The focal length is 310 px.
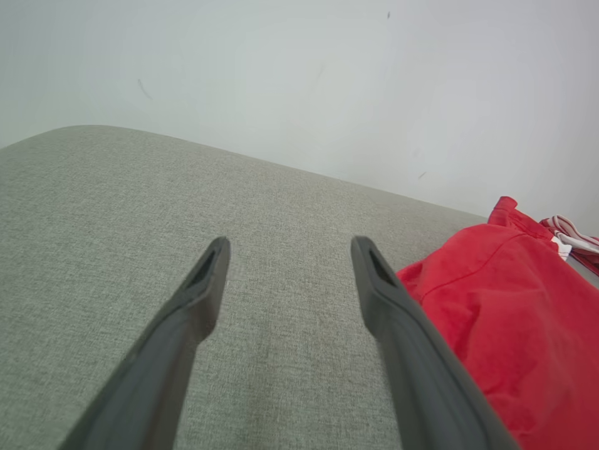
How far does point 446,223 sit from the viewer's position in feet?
1.31

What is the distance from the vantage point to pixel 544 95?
1.790ft

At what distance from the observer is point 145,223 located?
0.769ft

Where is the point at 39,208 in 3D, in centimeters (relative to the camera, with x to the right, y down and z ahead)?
(-20.3, -1.3, 22.2)

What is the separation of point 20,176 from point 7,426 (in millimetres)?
224

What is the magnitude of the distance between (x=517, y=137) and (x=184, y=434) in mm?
699

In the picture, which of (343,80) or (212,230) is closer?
(212,230)

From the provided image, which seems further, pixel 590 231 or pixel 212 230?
pixel 590 231

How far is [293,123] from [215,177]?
0.896 ft

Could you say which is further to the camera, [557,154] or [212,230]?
[557,154]

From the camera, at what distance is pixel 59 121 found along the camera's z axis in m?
0.53

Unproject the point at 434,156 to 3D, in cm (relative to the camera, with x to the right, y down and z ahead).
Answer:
(26.0, -13.3, 60.0)

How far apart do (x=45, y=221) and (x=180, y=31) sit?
0.40 m

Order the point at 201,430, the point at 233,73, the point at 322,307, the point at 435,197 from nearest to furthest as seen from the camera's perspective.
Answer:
the point at 201,430
the point at 322,307
the point at 233,73
the point at 435,197

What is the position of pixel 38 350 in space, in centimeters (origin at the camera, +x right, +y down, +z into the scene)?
(-13.1, 6.3, 14.4)

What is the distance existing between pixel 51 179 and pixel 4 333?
16.3 centimetres

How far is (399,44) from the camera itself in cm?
49.7

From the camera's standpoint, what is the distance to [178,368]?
2.61 inches

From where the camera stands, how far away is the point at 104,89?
1.660 feet

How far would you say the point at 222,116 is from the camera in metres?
0.54

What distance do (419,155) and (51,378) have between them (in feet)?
2.02

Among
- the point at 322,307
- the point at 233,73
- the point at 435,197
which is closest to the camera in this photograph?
the point at 322,307

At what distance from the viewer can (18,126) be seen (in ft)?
1.72
